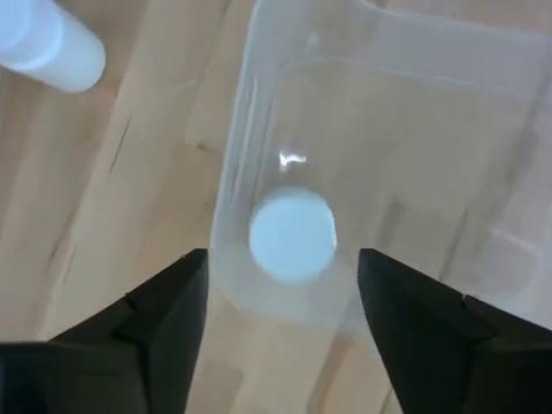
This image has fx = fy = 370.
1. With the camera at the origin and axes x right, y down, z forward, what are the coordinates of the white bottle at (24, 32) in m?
(-0.100, -0.076, 0.161)
